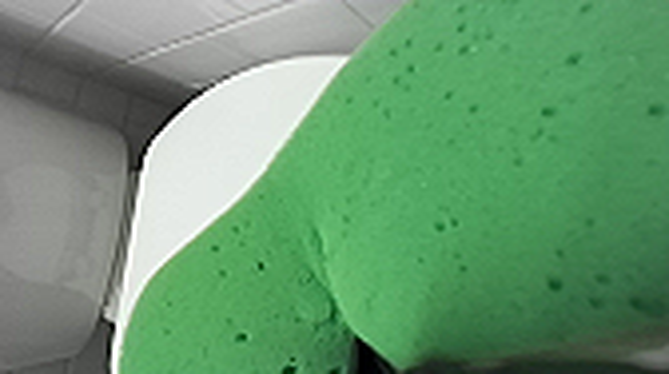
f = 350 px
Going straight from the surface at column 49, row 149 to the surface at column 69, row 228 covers 9.0 centimeters.
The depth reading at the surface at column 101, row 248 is 38.5 centimeters.
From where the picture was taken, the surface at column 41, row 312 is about 35.3 centimeters away.
